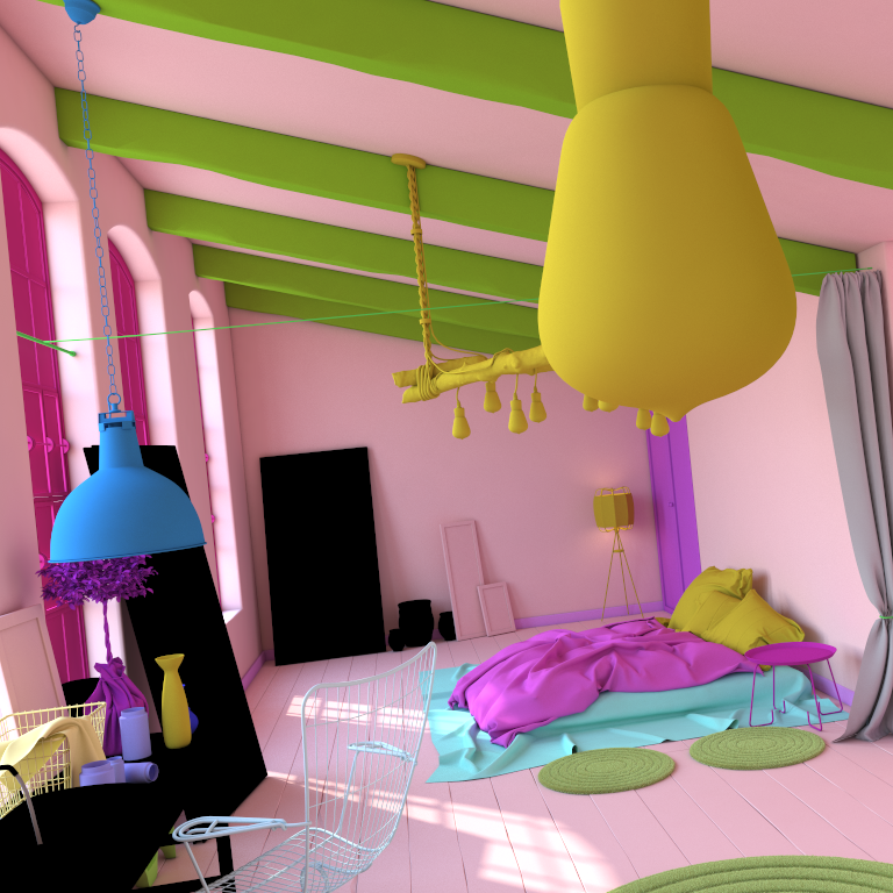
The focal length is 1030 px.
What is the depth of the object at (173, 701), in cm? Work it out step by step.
Edges: (168, 654), (178, 748)
Real size: about 40.4 cm
Size in pixels = sqrt((178 - 168)^2 + (748 - 654)^2) = 95 px
Depth = focal length * real size / size in pixels = 1030 * 40.4 / 95 = 438.0 cm
